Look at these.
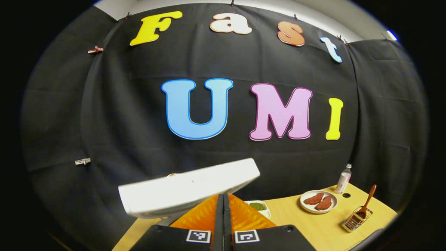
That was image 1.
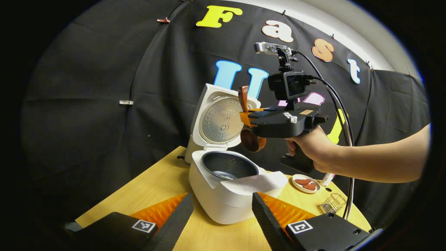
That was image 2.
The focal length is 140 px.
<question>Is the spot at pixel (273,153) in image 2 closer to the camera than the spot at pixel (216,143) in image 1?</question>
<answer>No.</answer>
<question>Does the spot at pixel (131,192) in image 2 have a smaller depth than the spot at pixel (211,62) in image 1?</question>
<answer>Yes.</answer>
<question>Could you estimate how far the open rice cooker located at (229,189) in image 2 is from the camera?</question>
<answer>25.4cm.</answer>
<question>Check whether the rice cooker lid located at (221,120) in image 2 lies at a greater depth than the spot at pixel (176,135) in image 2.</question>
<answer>No.</answer>
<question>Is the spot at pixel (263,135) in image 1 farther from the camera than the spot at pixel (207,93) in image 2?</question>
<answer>Yes.</answer>
